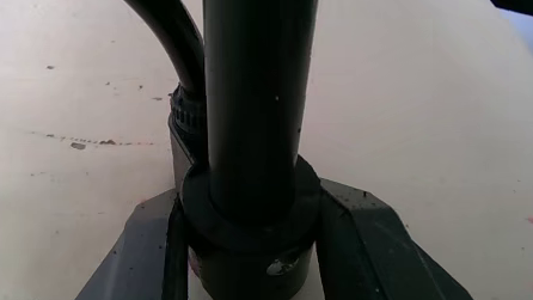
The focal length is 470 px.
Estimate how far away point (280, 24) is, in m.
0.062
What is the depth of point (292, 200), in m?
0.085
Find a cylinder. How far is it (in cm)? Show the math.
Location: (249, 110)
Endpoints: (204, 46), (311, 46)
Apparent size = 311 − 204 = 107 px
Physical size ≈ 1.5 cm
Depth = focal length × physical size / apparent size = 470 × 1.5 / 107 = 6.6 cm
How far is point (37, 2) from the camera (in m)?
0.176
